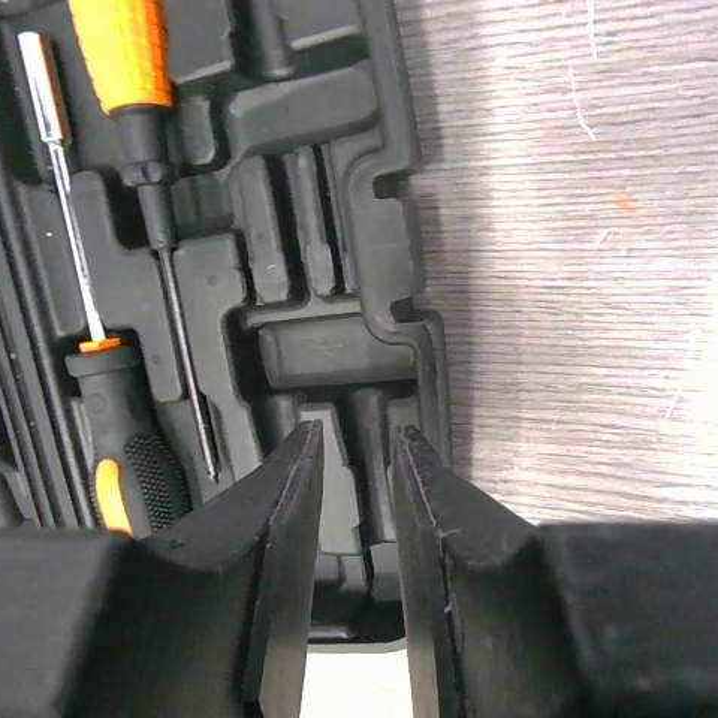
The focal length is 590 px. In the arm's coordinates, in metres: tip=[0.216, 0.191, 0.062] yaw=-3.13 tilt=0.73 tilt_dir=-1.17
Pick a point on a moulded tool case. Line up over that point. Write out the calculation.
Moulded tool case: pixel (293, 148)
Going straight down, the gripper lands at: (388, 406)
Error right in the image ≈ -0.029 m
Error up in the image ≈ 0.075 m
Image right, in the arm's axes = (cos(yaw), sin(yaw)) = (cos(-3.13), sin(-3.13)) = (-1.000, -0.012)
Image up, in the arm's axes = (-sin(yaw), cos(yaw)) = (0.012, -1.000)
Move = error right × image right + error up × image up = -0.029 × (-1.000, -0.012) + 0.075 × (0.012, -1.000) = (0.030, -0.075) m
Goal = tip + move = (0.216, 0.191) + (0.030, -0.075) = (0.246, 0.116) m
Length of the move = √(0.030² + (-0.075)²) = 0.081 m
Lined up already (within 0.02 m)? 0.081 ≥ 0.02, so no
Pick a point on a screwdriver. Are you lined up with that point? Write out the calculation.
Screwdriver: pixel (138, 486)
Going straight down, the gripper lands at: (388, 406)
Error right in the image ≈ -0.088 m
Error up in the image ≈ -0.035 m
Image right, in the arm's axes = (cos(yaw), sin(yaw)) = (cos(-3.13), sin(-3.13)) = (-1.000, -0.012)
Image up, in the arm's axes = (-sin(yaw), cos(yaw)) = (0.012, -1.000)
Move = error right × image right + error up × image up = -0.088 × (-1.000, -0.012) + (-0.035) × (0.012, -1.000) = (0.088, 0.036) m
Goal = tip + move = (0.216, 0.191) + (0.088, 0.036) = (0.304, 0.227) m
Length of the move = √(0.088² + 0.036²) = 0.095 m
Lined up (within 0.02 m)? 0.095 ≥ 0.02, so no
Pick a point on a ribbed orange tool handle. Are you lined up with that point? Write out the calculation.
Ribbed orange tool handle: pixel (121, 33)
Going straight down, the gripper lands at: (388, 406)
Error right in the image ≈ -0.076 m
Error up in the image ≈ 0.107 m
Image right, in the arm's axes = (cos(yaw), sin(yaw)) = (cos(-3.13), sin(-3.13)) = (-1.000, -0.012)
Image up, in the arm's axes = (-sin(yaw), cos(yaw)) = (0.012, -1.000)
Move = error right × image right + error up × image up = -0.076 × (-1.000, -0.012) + 0.107 × (0.012, -1.000) = (0.077, -0.106) m
Goal = tip + move = (0.216, 0.191) + (0.077, -0.106) = (0.293, 0.085) m
Length of the move = √(0.077² + (-0.106)²) = 0.131 m
Lined up (within 0.02 m)? 0.131 ≥ 0.02, so no
